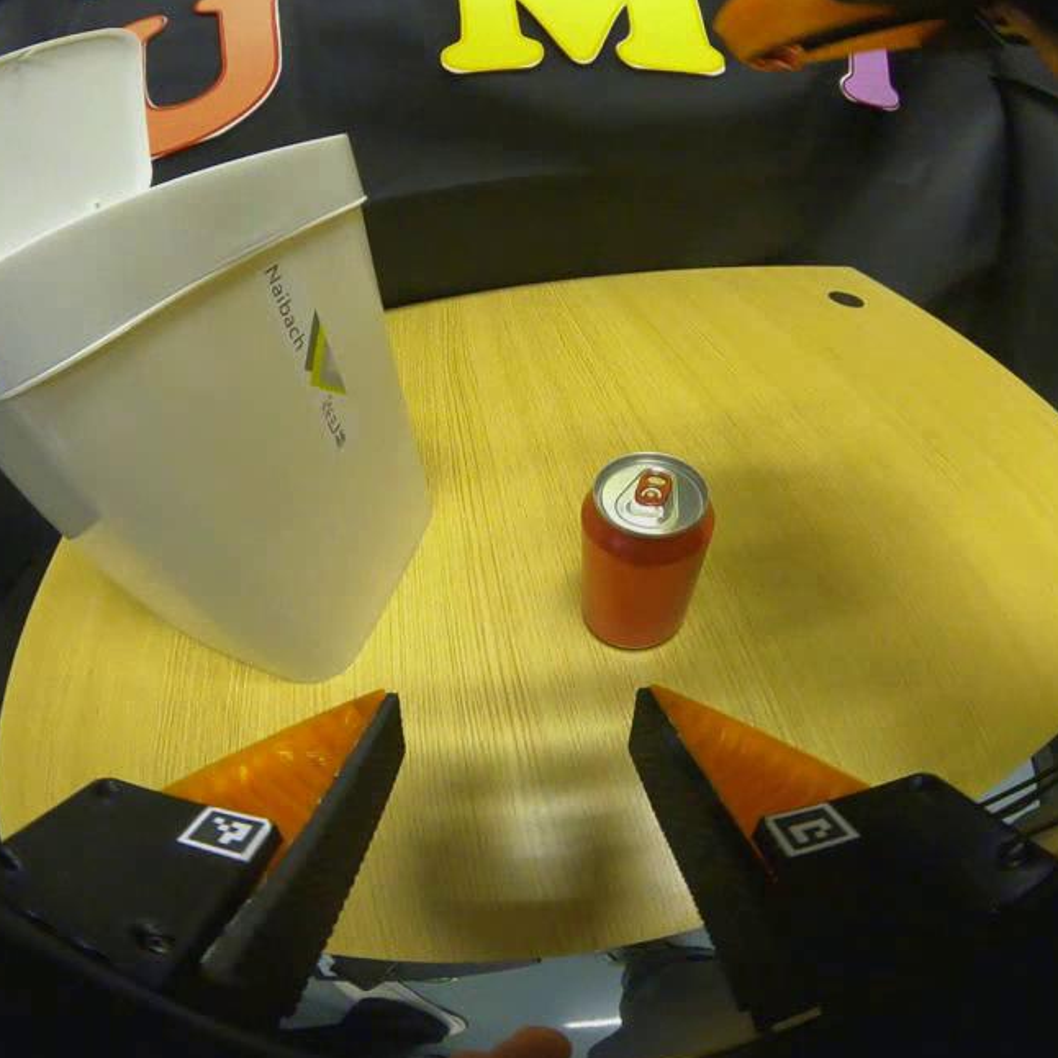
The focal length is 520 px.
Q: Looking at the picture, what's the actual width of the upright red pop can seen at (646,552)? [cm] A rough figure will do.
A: Roughly 5 cm.
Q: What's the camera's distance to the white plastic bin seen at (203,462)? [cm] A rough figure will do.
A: Roughly 16 cm.
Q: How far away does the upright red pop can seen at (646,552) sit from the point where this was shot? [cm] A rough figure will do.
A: Roughly 21 cm.
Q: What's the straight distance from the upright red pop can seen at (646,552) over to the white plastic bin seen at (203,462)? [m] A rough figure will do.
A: Roughly 0.18 m.
